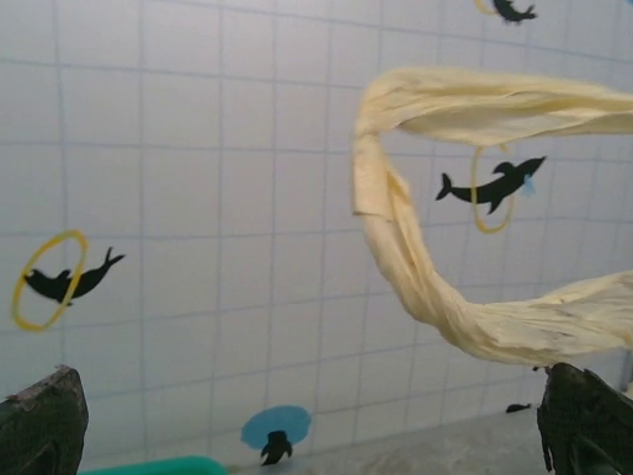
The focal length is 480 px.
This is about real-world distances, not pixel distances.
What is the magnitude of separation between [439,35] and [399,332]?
376 mm

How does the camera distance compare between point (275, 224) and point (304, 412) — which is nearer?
point (275, 224)

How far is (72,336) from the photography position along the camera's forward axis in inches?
19.19

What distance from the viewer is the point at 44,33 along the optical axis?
1.384 feet

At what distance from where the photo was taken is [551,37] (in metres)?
0.633

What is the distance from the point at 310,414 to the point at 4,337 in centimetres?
35.9

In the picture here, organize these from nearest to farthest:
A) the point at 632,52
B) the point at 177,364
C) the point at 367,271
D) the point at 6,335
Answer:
the point at 6,335
the point at 177,364
the point at 367,271
the point at 632,52

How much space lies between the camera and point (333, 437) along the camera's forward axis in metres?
0.639

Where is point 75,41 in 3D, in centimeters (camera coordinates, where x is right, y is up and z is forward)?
(-22.2, 18.1, 43.2)

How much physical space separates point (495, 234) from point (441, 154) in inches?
5.79

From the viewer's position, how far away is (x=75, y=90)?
441 millimetres

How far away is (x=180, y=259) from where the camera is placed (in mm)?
513

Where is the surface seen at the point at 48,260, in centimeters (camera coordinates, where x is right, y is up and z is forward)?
(-26.2, -2.2, 46.4)

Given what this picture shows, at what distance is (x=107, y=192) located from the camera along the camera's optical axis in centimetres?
47.1

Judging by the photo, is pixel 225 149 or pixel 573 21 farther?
pixel 573 21

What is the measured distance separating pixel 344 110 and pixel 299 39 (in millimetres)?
90

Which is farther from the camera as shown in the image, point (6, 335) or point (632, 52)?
point (632, 52)

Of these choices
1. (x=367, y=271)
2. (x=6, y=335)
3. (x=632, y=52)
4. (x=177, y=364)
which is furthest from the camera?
(x=632, y=52)

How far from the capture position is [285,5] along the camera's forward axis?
1.630ft

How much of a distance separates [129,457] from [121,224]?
0.875 feet

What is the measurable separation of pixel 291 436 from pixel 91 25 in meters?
0.514

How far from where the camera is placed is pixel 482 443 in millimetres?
639

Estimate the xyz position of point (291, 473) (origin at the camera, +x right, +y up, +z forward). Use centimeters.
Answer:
(-3.0, -27.6, 56.8)
